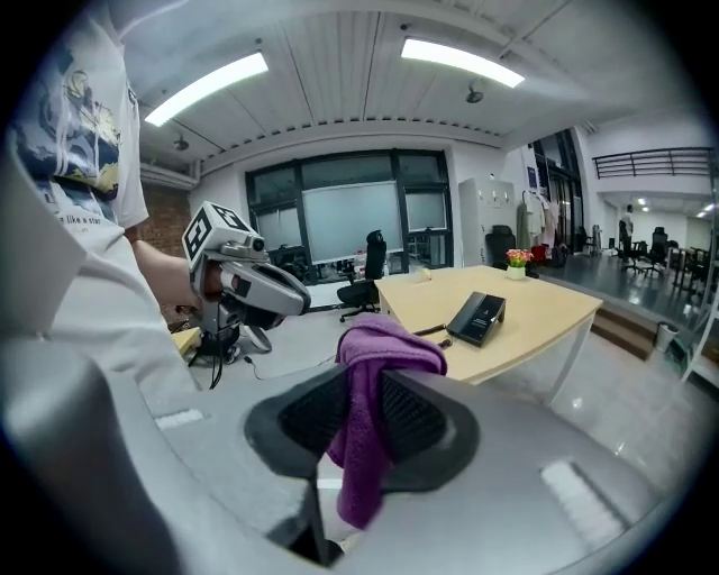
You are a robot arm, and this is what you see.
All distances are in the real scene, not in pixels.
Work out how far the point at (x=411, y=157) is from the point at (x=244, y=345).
I'd say 3.72 metres.
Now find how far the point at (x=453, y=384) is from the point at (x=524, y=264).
I'd say 1.18 metres.
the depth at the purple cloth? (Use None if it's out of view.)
Its depth is about 0.10 metres.
